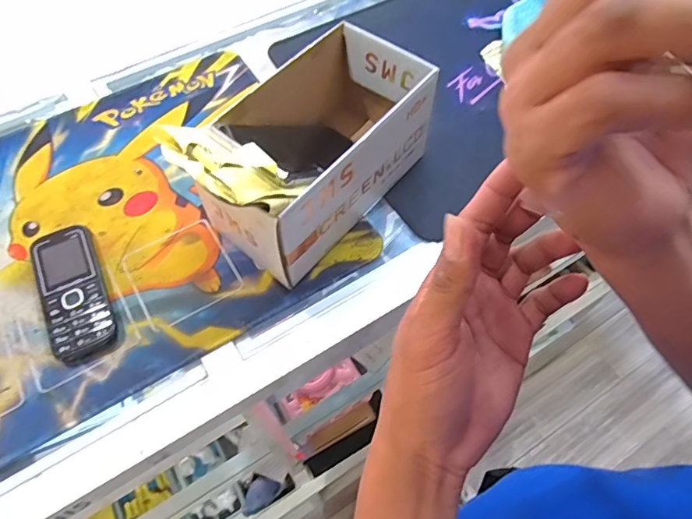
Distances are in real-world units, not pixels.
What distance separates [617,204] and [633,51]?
5.6 centimetres

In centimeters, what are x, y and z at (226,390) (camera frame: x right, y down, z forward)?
(-8.4, 9.2, 34.8)

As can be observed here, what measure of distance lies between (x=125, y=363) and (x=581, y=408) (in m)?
1.30

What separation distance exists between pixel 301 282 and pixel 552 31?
262mm

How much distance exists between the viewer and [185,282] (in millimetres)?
389

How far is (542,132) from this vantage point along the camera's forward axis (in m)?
0.17

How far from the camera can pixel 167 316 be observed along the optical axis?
1.225 feet

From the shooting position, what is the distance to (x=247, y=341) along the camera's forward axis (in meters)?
0.37

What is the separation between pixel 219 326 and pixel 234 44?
1.205ft

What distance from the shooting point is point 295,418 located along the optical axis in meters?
1.01

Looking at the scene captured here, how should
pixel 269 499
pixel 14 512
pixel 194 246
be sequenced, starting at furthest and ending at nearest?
pixel 269 499 > pixel 194 246 > pixel 14 512

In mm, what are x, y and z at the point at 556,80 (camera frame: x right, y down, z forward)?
(71, -60, 166)

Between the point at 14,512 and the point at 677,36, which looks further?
the point at 14,512

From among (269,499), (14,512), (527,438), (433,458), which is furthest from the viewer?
(527,438)

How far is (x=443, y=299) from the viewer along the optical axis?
239 mm

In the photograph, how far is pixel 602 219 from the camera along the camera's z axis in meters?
0.19

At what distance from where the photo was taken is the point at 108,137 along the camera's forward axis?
468 mm

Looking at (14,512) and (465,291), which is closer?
(465,291)

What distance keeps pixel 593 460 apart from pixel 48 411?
1.41m

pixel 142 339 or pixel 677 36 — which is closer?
pixel 677 36

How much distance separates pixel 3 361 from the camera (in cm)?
35.6

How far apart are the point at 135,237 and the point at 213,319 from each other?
107 millimetres

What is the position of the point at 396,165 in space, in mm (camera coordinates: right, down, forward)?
(41, -77, 407)
